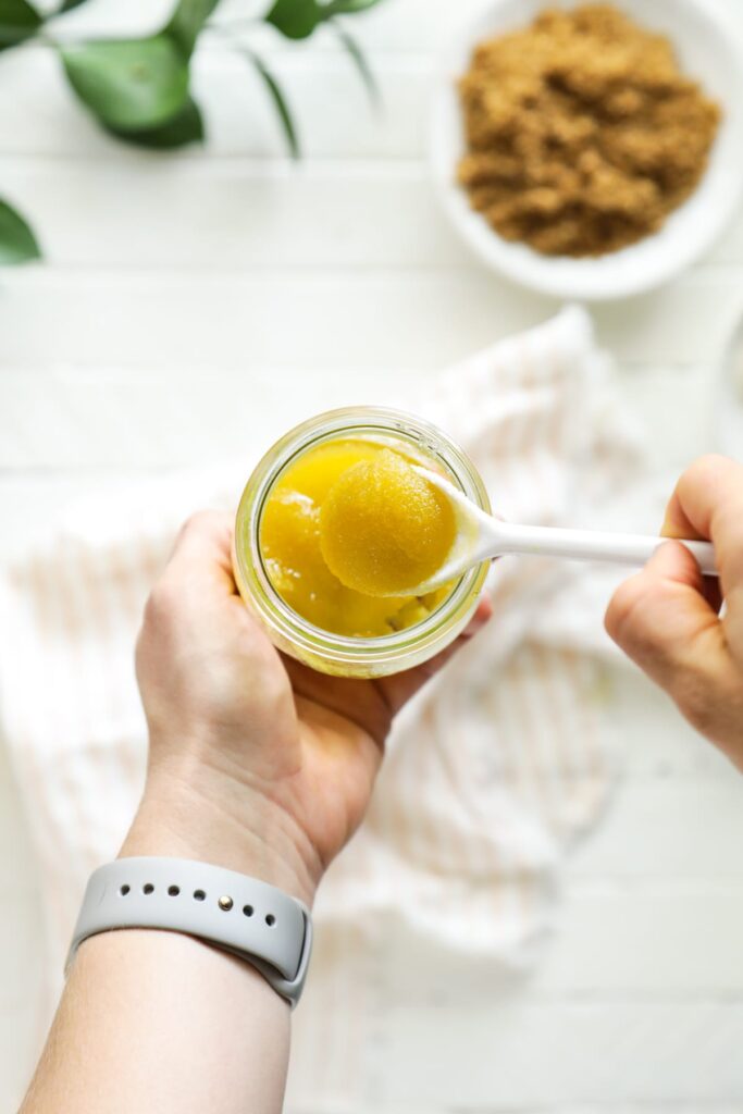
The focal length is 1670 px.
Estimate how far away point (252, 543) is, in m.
0.488
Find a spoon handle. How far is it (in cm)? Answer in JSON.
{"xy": [594, 545], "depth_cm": 46.9}
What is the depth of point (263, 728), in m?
0.505
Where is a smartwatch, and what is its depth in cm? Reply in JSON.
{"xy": [202, 914], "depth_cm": 48.7}
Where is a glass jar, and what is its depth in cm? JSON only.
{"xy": [299, 628], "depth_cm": 48.6}
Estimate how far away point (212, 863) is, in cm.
50.4
